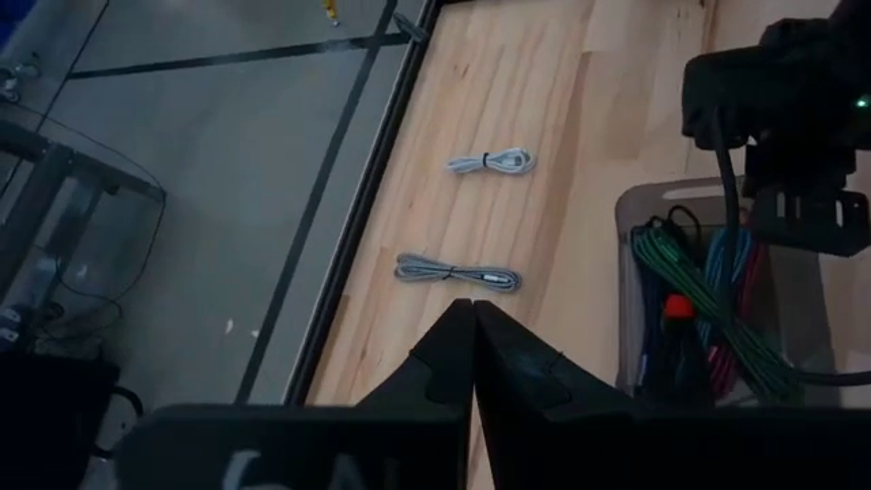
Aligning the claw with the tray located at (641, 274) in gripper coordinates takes 0.180 m to the right and 0.108 m down.
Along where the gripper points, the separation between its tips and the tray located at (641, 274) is 0.285 m.
